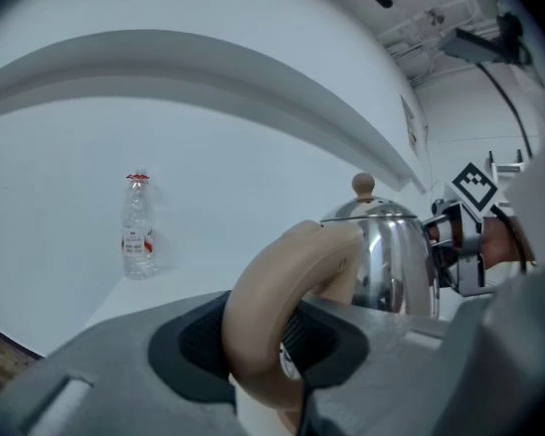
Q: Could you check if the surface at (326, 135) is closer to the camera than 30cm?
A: No
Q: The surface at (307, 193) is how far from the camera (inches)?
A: It's roughly 25in from the lens.
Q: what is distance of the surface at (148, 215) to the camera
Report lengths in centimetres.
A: It's 37cm away.
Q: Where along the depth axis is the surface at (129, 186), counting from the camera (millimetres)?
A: The depth is 322mm.
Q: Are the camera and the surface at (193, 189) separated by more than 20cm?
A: Yes
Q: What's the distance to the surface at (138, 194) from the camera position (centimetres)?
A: Roughly 34cm from the viewpoint.
